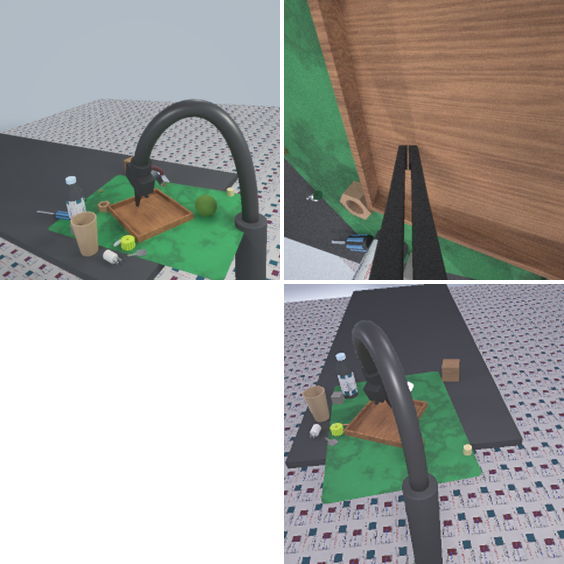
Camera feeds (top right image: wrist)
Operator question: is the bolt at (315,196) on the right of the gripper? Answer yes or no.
No
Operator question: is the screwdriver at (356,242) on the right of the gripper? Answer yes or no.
No
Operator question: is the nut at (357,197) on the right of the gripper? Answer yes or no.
No
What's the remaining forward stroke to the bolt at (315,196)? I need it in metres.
Approx. 0.057 metres
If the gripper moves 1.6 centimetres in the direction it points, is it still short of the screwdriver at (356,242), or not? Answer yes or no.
Yes
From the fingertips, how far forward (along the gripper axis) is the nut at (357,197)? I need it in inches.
Approx. 0.5 inches
